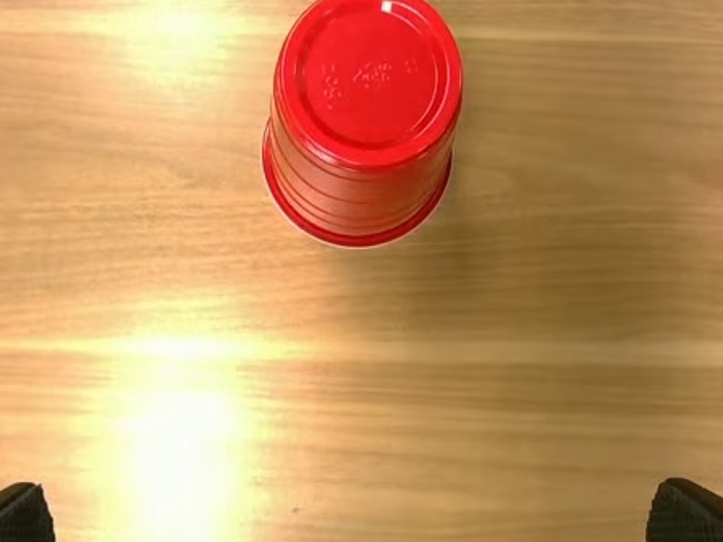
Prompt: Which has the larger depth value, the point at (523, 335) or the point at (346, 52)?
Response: The point at (523, 335)

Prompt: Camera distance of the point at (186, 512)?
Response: Roughly 31.3 centimeters

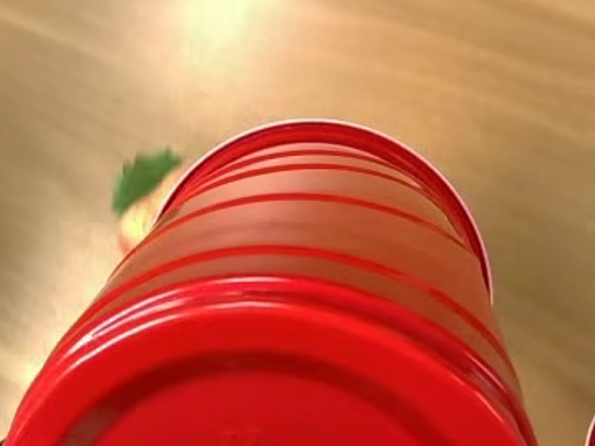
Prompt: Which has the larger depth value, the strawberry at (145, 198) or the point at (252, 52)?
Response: The point at (252, 52)

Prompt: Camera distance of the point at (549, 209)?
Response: Roughly 30.9 centimeters

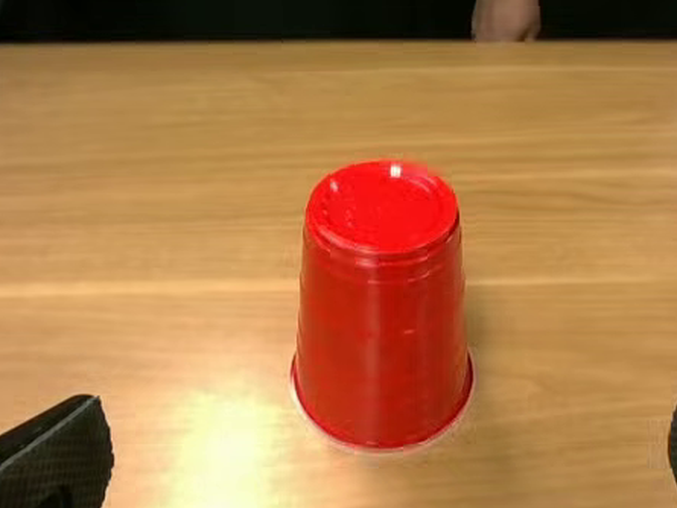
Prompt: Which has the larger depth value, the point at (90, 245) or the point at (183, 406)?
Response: The point at (90, 245)

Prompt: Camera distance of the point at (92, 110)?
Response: Roughly 52.6 centimeters

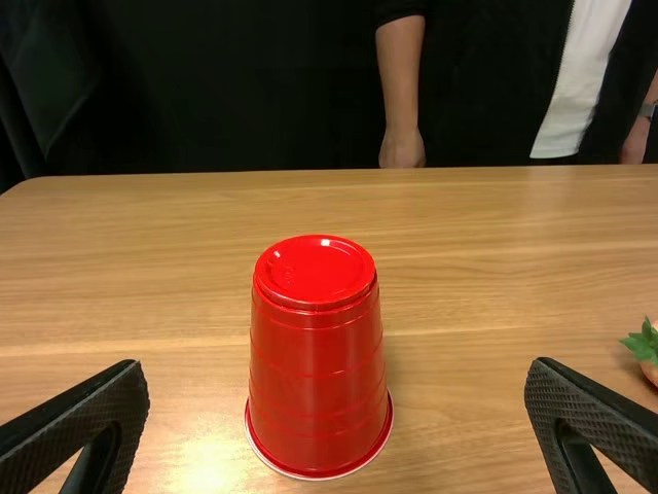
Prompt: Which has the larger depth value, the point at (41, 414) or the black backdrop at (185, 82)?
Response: The black backdrop at (185, 82)

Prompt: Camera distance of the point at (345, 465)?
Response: Roughly 22.5 centimeters

